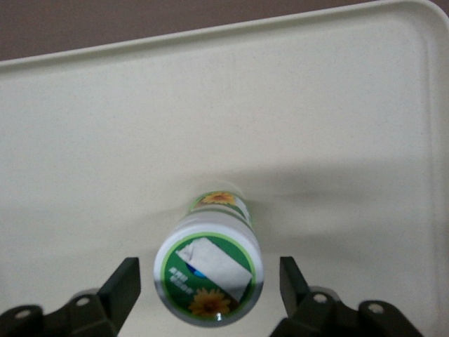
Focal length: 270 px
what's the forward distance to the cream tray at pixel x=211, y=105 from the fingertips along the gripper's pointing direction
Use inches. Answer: Still 2.4 inches.
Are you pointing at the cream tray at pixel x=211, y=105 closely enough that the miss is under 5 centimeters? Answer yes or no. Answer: no
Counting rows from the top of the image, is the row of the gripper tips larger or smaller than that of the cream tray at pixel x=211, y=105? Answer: The row number is larger for the gripper tips.
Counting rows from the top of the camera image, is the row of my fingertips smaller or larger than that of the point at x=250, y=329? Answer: The row number is smaller for the fingertips.
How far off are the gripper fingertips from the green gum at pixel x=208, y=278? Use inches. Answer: Close to 0.9 inches.
